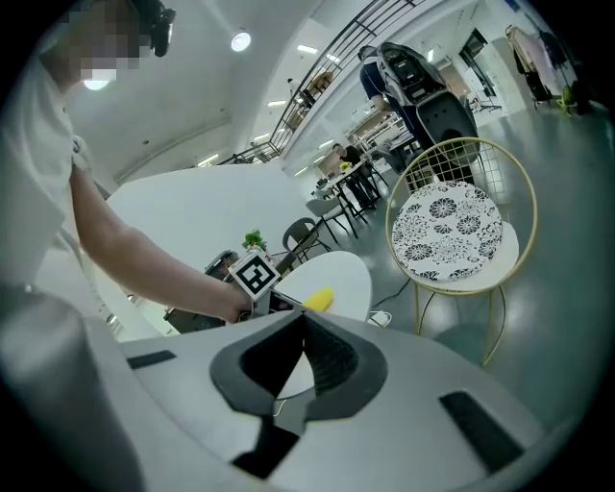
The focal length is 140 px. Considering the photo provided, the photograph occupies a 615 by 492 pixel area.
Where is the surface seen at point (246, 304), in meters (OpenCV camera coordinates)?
(-0.107, 0.110, 0.235)

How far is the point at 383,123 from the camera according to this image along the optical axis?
289.3cm

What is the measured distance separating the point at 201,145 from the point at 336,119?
15.563 feet

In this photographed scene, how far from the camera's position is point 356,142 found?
12.112ft

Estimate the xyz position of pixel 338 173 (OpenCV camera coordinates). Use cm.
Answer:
(56.3, -122.0, 241.6)

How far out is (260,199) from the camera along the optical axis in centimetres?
308.2

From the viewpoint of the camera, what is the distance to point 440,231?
1.374 ft

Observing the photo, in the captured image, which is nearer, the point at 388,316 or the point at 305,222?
the point at 388,316

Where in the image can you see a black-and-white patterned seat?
[452,232]

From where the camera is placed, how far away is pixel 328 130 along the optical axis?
3.658 metres

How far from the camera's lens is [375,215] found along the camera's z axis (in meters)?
2.130

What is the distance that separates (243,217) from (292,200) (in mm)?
1299

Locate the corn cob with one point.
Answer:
[319,301]

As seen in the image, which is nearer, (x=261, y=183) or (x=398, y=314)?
(x=398, y=314)

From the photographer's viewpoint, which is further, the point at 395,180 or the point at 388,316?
the point at 395,180

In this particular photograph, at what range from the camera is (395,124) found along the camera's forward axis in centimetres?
272.9

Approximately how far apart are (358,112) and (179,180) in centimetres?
458.0

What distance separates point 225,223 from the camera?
259.1 centimetres

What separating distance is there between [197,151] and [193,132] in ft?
2.398
